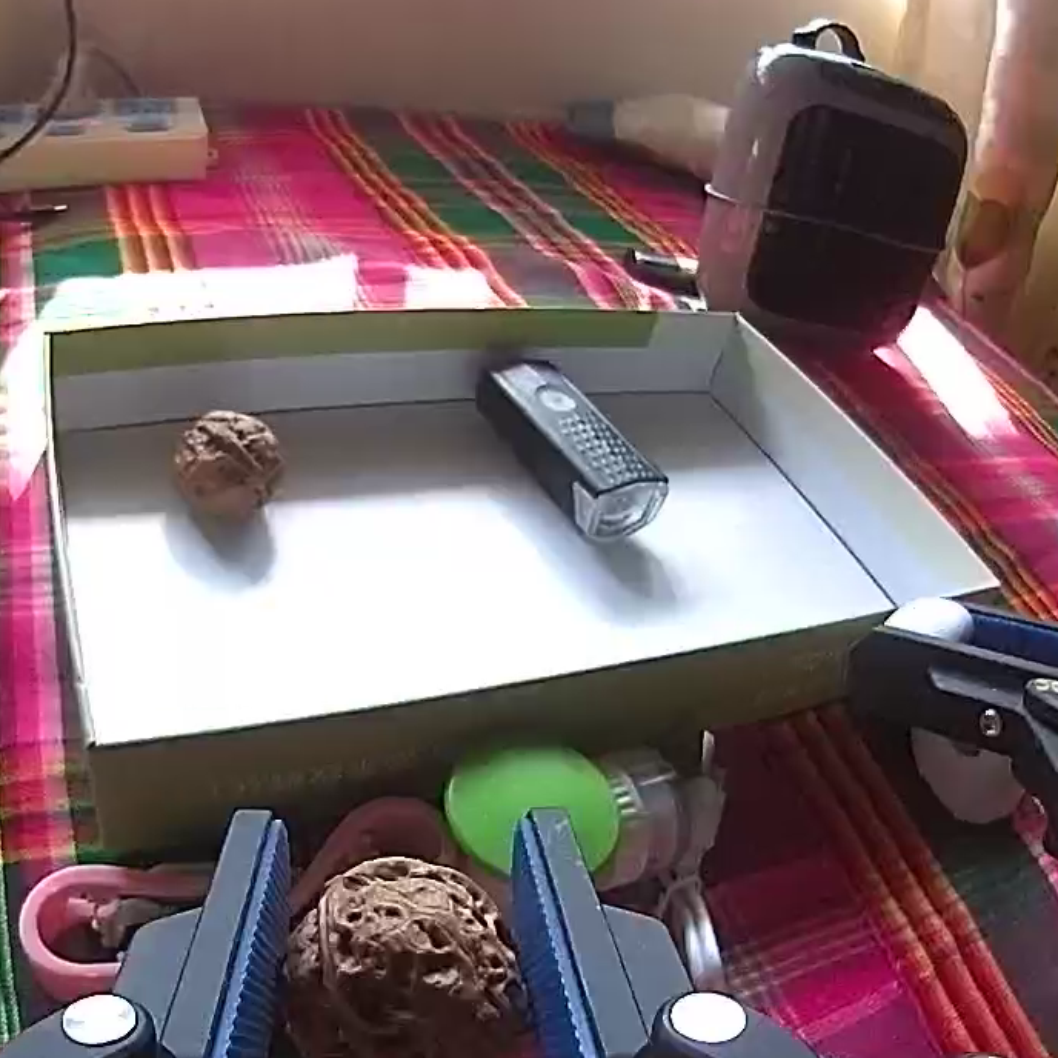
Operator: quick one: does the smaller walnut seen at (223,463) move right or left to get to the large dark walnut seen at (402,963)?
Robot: right
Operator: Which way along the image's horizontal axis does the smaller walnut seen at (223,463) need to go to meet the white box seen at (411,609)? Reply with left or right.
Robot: right
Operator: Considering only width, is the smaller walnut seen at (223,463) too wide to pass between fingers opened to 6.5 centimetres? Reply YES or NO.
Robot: NO
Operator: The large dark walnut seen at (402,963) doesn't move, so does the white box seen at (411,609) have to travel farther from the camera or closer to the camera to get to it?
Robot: closer
